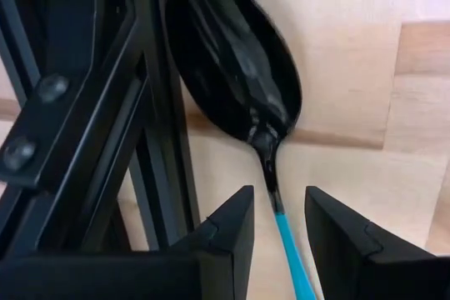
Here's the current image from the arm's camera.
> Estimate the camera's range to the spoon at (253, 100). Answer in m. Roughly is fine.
0.10
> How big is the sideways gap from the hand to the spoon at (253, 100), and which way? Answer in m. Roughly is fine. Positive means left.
0.01
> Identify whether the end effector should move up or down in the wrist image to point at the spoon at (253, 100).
up
